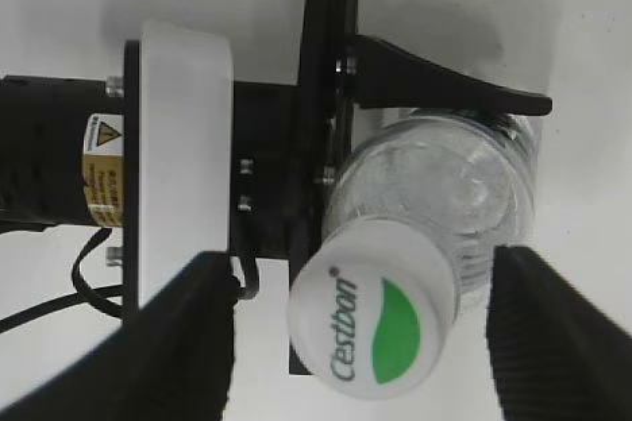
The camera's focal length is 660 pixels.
is the white cap thinner than 1.9 inches across
(yes/no)
=> Yes.
